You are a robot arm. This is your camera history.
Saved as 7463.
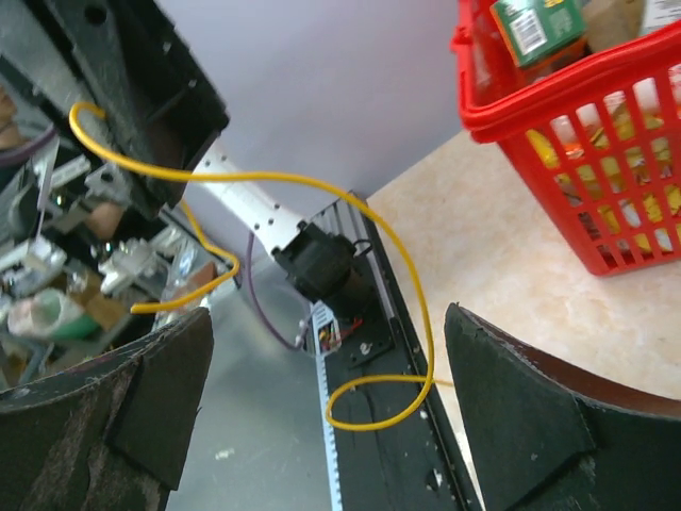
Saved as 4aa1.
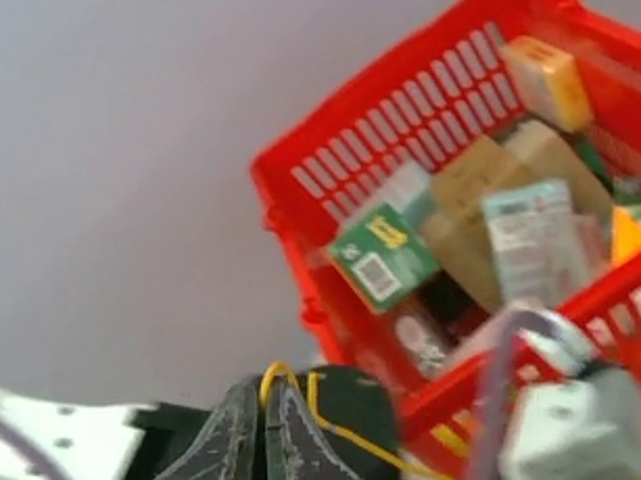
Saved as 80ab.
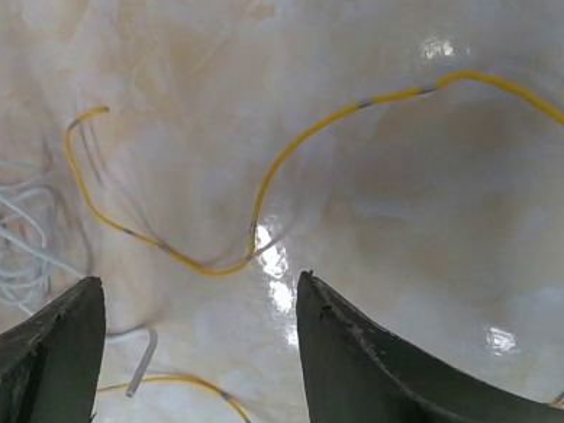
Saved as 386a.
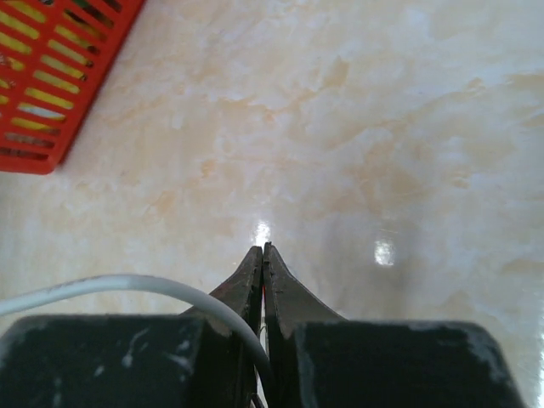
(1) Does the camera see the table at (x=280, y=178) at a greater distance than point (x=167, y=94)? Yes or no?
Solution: no
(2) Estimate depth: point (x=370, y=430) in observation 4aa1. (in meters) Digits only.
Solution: 0.308
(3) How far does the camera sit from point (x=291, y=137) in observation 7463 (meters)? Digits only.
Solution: 0.754
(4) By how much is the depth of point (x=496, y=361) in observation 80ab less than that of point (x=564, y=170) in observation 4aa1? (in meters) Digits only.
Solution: 0.555
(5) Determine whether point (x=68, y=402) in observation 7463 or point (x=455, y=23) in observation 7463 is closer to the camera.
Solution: point (x=68, y=402) in observation 7463
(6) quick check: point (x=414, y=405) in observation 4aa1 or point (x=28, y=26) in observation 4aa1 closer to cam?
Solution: point (x=414, y=405) in observation 4aa1
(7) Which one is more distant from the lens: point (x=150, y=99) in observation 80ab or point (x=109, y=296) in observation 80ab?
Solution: point (x=109, y=296) in observation 80ab
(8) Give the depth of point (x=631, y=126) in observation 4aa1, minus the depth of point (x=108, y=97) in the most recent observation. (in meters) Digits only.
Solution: 0.370
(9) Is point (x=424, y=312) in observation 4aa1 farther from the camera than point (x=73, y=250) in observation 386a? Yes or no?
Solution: yes
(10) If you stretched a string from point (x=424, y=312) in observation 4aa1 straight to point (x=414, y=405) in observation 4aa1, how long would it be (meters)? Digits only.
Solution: 0.256
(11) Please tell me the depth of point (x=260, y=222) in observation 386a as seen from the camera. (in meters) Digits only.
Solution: 0.221
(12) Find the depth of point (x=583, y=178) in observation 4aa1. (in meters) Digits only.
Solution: 0.712
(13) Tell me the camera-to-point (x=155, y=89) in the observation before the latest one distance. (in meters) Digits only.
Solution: 0.176
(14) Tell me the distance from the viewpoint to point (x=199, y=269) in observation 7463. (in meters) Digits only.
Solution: 1.025
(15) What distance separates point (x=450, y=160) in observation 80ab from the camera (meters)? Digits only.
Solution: 0.144
